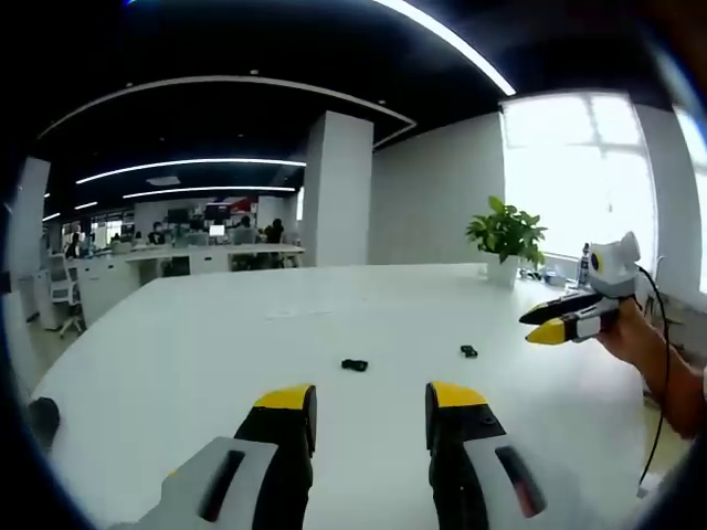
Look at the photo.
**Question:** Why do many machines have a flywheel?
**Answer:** A flywheel stores rotational energy and helps keep the machine's speed steady.

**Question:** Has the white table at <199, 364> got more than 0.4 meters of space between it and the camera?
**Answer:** no

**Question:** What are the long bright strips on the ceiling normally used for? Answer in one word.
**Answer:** Lighting

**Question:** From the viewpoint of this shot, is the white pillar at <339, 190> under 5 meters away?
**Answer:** yes

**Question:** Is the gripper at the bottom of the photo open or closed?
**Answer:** It is open

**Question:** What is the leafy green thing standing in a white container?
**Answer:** A potted plant

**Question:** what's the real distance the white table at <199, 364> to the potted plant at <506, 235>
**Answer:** Straight line: 0.97 meters.

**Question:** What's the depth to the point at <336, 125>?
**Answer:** That's 2.46 meters.

